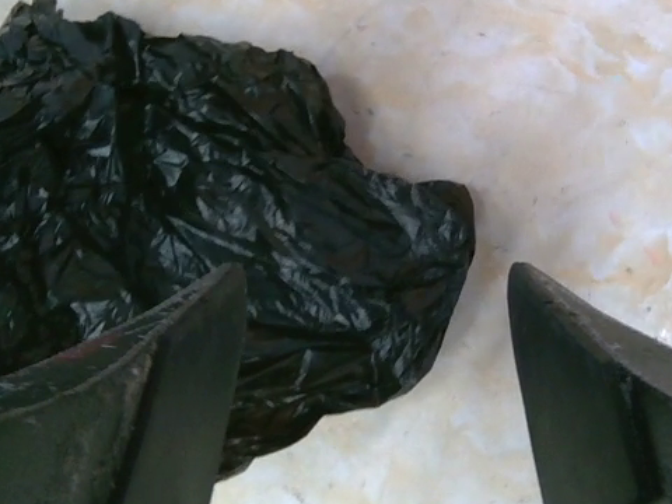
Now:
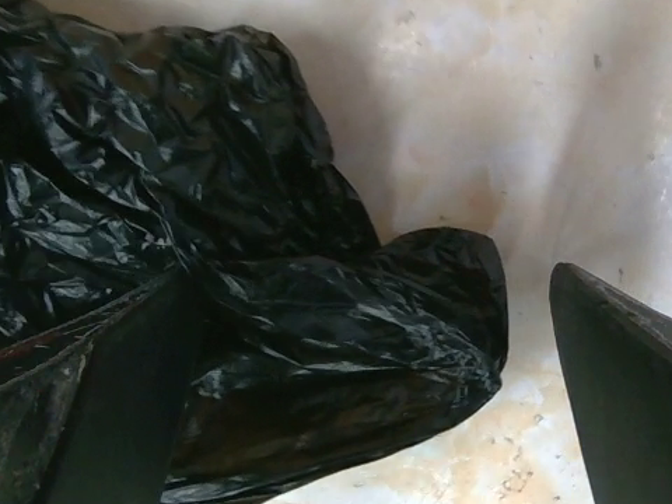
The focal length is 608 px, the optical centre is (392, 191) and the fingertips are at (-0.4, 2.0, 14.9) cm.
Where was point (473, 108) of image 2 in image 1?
[662, 190]
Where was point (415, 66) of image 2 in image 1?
[622, 157]
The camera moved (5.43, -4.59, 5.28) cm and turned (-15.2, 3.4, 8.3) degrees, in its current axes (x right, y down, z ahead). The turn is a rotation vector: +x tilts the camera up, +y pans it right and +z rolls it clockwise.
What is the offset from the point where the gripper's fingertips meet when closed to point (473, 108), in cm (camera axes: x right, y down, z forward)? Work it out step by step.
In image 1: (662, 190)
Lens distortion: small
Without the rotation = (662, 190) rotated by (15.2, -3.4, -8.3) degrees = (616, -11)
Disparity in x = 616 - 473 = 143 px
Pixels from centre = 616 - 392 = 224 px
Depth = (focal length · move right - pixels from centre · move ahead) / disparity = (608 · 5.43 - 224 · 5.28) / 143 = (3301.44 - 1182.72) / 143 = 2118.72 / 143 = 14.8 cm
Right of the camera = (x - centre x) · depth / focal length = (473 - 392) · 14.8 / 608 = 2.0 cm
Down from the camera = (y - centre y) · depth / focal length = (108 - 191) · 14.8 / 608 = -2.0 cm
Offset = (right, down, depth) - fingertips = (2.0, -2.0, 14.8) - (-0.4, 2.0, 14.9) = (2.4, -4.0, -0.1) cm
If I closed now, would that point be between the fingertips? no
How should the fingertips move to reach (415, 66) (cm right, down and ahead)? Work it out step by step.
In image 1: (622, 157)
Lens distortion: small
Without the rotation = (622, 157) rotated by (15.2, -3.4, -8.3) degrees = (574, -41)
Disparity in x = 574 - 415 = 159 px
Pixels from centre = 574 - 392 = 182 px
Depth = (focal length · move right - pixels from centre · move ahead) / disparity = (608 · 5.43 - 182 · 5.28) / 159 = (3301.44 - 960.96) / 159 = 2340.48 / 159 = 14.7 cm
Right of the camera = (x - centre x) · depth / focal length = (415 - 392) · 14.7 / 608 = 0.6 cm
Down from the camera = (y - centre y) · depth / focal length = (66 - 191) · 14.7 / 608 = -3.0 cm
Offset = (right, down, depth) - fingertips = (0.6, -3.0, 14.7) - (-0.4, 2.0, 14.9) = (1.0, -5.0, -0.2) cm
If I closed now, would that point be between the fingertips? no
